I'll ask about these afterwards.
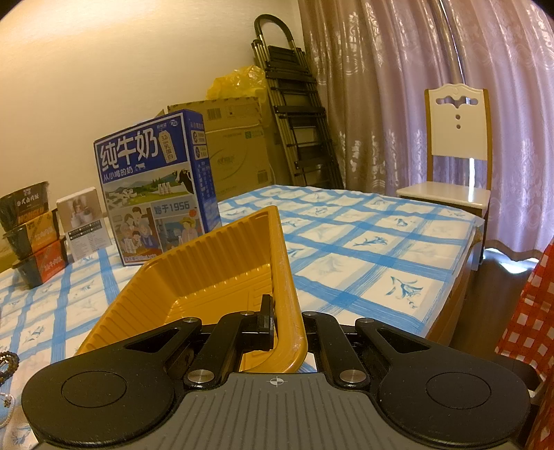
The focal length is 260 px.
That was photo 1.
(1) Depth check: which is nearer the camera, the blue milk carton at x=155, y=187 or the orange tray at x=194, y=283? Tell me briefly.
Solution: The orange tray.
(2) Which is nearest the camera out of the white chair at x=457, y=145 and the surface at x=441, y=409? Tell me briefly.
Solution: The surface at x=441, y=409 is nearer the lens.
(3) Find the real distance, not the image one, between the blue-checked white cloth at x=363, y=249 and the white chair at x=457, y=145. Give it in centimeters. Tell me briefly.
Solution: The distance is about 106.8 cm.
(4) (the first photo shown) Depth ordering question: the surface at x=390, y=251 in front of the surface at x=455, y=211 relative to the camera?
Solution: yes
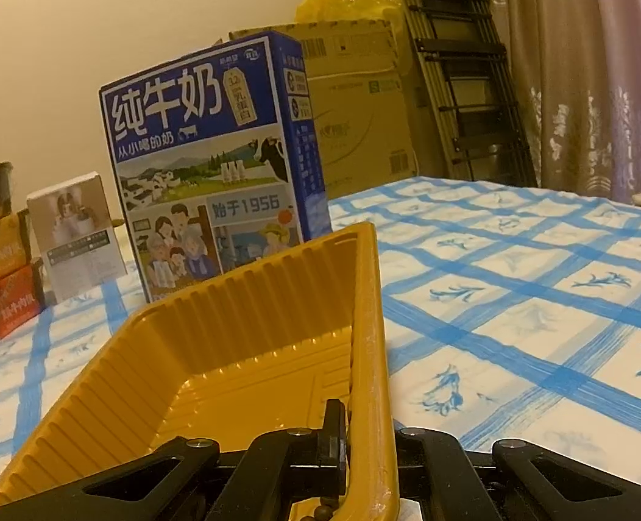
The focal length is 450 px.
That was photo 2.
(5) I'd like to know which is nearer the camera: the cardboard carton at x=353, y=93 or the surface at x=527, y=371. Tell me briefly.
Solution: Should be the surface at x=527, y=371.
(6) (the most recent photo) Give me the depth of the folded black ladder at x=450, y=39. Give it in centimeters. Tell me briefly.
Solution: Close to 150.8 cm.
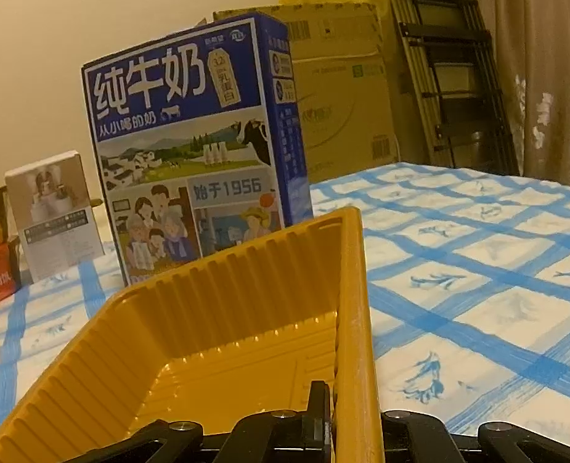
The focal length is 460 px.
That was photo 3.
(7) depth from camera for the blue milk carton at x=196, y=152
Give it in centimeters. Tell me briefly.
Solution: Close to 45.8 cm.
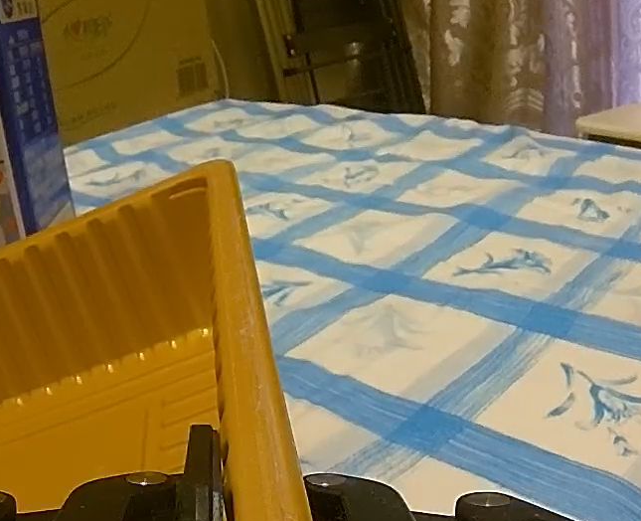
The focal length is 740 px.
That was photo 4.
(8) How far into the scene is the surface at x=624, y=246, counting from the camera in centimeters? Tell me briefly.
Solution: Somewhere near 44.9 cm.
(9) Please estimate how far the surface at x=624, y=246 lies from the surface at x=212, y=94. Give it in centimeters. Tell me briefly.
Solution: 75.1 cm or so.
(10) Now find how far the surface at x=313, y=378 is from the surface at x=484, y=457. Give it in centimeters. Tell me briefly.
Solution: They're about 9.8 cm apart.
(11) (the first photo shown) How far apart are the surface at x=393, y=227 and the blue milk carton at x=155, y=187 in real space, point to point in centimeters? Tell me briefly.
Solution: I'd say 45.5 cm.
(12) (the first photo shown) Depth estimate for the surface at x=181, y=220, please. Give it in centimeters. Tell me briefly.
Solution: About 44.6 cm.
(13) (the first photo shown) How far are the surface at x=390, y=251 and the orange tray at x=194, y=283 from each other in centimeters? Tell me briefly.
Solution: Approximately 29.5 cm.
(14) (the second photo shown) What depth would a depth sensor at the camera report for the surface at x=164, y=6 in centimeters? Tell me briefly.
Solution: Somewhere near 117.1 cm.
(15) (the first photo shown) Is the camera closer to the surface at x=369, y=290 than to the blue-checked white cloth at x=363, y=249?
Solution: yes
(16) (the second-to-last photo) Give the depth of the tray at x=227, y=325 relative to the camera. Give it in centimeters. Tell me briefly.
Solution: The depth is 32.4 cm.
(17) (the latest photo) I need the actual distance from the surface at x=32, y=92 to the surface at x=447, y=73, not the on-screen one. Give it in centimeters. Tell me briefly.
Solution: It's about 144.5 cm.
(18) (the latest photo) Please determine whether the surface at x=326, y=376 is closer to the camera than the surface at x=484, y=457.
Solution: no
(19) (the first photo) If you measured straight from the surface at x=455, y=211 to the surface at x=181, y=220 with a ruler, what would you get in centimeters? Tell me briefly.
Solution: About 58.6 cm, straight-line.
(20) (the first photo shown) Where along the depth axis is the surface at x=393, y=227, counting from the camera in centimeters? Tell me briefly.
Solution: Looks like 47.1 cm.
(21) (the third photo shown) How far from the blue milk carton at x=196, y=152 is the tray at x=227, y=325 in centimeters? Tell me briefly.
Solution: Around 20.4 cm, point to point.
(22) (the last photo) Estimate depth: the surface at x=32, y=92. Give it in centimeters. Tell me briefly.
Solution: Roughly 44.1 cm.
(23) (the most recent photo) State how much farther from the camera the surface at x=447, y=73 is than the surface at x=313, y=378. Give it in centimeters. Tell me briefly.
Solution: Just about 141.0 cm.
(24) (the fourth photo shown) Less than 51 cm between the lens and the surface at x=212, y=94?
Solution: no
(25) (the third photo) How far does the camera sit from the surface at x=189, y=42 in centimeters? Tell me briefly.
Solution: The depth is 42.6 cm.
